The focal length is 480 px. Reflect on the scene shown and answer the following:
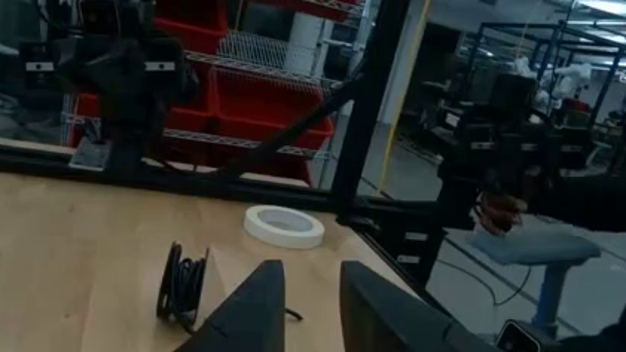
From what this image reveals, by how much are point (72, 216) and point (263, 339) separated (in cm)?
56.3

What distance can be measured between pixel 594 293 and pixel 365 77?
3.062 meters

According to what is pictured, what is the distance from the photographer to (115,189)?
68.5 cm

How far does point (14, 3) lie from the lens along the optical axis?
3222 millimetres

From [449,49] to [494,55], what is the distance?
0.549m

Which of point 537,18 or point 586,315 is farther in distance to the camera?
point 537,18

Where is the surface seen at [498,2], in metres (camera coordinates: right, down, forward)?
(1.897, -1.788, 5.229)

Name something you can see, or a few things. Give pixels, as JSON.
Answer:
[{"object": "cord", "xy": [183, 285]}]

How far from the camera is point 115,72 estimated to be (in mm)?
542

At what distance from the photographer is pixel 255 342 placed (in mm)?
66

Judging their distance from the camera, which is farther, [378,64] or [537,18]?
[537,18]

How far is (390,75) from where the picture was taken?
2.670 ft

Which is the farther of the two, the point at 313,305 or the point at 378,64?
the point at 378,64

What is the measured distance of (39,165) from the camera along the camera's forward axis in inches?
26.27

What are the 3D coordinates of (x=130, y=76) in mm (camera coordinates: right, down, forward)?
(-216, -118, 554)

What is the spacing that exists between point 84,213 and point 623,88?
5.804m

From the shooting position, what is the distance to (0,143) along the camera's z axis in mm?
740

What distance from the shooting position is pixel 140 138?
703 millimetres
